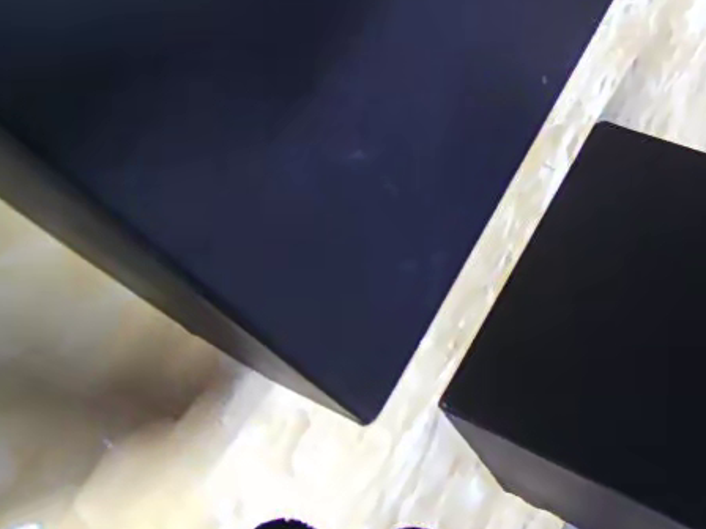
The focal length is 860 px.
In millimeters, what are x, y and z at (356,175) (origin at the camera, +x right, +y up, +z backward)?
(1, 17, -163)

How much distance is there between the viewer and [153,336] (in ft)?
0.622

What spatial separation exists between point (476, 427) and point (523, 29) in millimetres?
173

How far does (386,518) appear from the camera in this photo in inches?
12.80

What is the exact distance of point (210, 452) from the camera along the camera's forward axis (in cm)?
22.2

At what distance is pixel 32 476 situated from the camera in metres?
0.179

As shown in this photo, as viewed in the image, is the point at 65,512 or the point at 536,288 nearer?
the point at 65,512

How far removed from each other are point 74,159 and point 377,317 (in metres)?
0.088

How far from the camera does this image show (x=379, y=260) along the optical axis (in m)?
0.182

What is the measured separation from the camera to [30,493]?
0.180 m

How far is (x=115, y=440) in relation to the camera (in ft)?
0.634

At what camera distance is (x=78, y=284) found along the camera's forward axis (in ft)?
0.555

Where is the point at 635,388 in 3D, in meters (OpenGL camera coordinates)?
(0.103, -0.046, -0.303)

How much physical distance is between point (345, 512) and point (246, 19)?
0.206 m

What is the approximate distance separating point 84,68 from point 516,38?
11.4cm

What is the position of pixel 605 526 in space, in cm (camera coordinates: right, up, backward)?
(11.2, -11.7, -37.0)

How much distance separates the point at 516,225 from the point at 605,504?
0.371 ft

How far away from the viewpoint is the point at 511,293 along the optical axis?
335 millimetres

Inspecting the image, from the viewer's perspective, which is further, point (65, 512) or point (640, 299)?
point (640, 299)

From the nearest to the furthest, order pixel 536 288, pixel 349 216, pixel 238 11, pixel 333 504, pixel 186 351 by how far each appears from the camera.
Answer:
pixel 238 11, pixel 349 216, pixel 186 351, pixel 333 504, pixel 536 288

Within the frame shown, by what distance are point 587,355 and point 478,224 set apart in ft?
0.404

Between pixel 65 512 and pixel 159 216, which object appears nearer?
pixel 159 216

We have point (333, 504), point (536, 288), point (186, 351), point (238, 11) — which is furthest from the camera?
point (536, 288)
